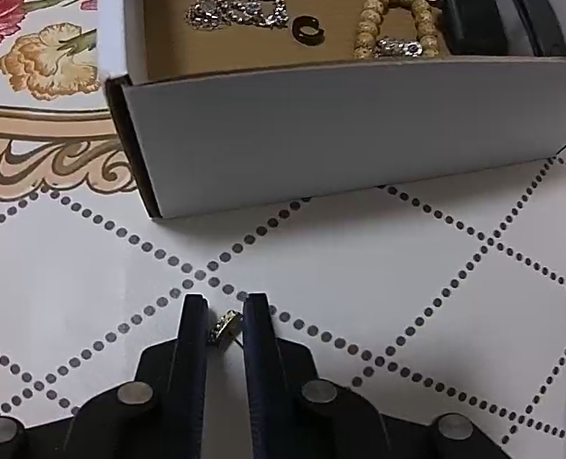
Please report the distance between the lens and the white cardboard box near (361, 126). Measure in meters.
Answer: 0.109 m.
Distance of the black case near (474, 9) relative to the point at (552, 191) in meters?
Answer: 0.085 m.
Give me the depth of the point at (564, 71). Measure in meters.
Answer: 0.102 m.
